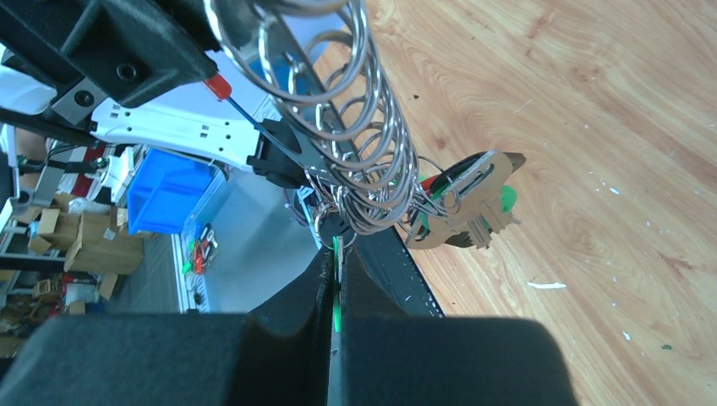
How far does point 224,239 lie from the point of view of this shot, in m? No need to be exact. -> Approximately 0.79 m
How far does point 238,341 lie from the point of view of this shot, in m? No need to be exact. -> Approximately 0.03 m
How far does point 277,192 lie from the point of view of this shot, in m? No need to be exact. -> Approximately 0.69 m
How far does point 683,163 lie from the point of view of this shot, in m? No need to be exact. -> Approximately 0.30 m
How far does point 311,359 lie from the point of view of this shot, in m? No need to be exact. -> Approximately 0.05 m
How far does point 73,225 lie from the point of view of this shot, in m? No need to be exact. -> Approximately 3.26 m
